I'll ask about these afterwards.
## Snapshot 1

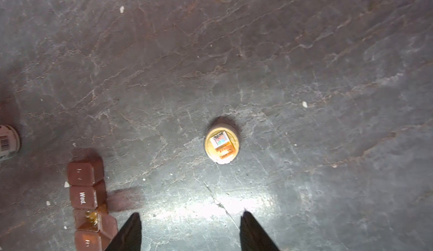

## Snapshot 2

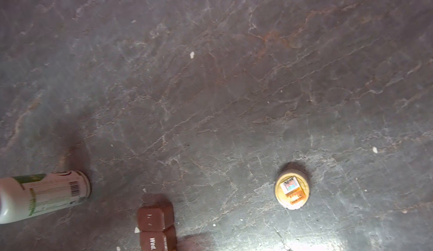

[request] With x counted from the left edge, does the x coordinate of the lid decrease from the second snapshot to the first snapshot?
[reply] yes
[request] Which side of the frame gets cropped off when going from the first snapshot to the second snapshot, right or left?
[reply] right
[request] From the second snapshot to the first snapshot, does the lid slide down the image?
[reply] no
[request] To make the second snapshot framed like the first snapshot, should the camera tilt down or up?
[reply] down
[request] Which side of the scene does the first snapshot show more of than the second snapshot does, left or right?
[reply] right
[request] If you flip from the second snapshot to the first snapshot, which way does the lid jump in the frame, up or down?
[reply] up
